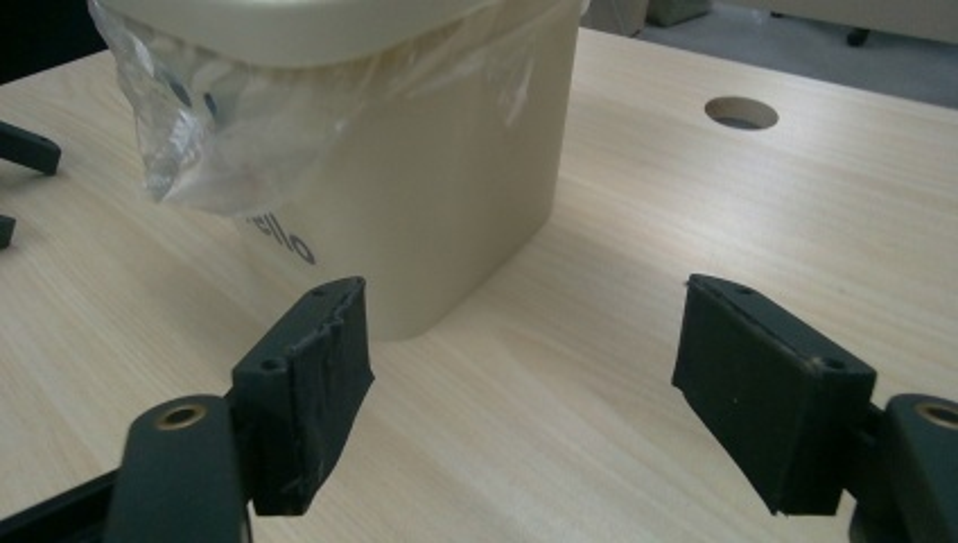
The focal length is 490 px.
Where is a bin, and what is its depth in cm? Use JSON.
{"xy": [351, 121], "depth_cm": 13.8}
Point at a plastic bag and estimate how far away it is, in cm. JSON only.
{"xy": [245, 123], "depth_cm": 15.0}
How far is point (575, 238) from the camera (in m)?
0.267
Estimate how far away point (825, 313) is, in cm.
22.6
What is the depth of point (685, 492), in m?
0.174
